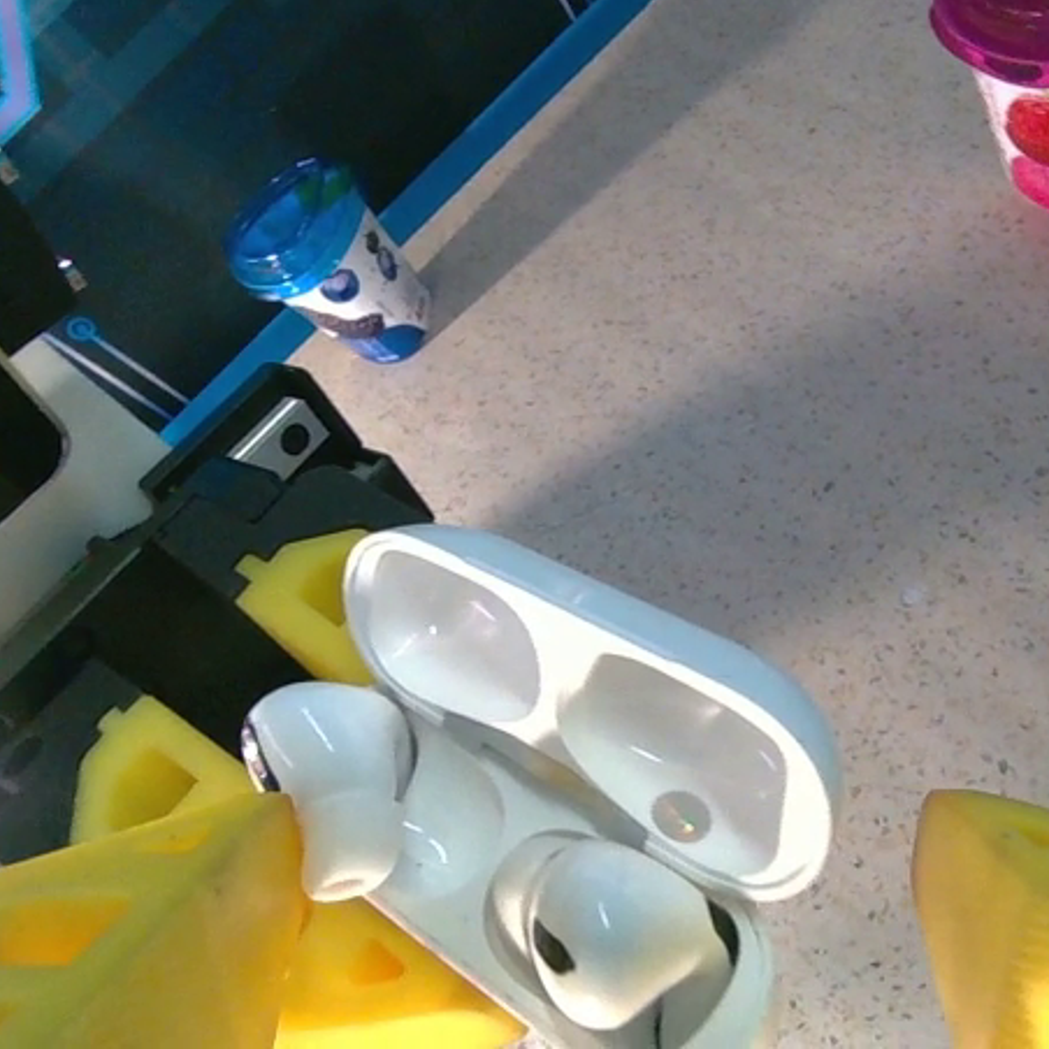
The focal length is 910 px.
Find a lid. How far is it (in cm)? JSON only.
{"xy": [692, 734], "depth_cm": 8.4}
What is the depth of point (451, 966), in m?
0.10
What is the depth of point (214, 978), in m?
0.07
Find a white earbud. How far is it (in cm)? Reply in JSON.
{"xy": [620, 931], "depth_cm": 7.8}
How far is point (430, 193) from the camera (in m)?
0.68
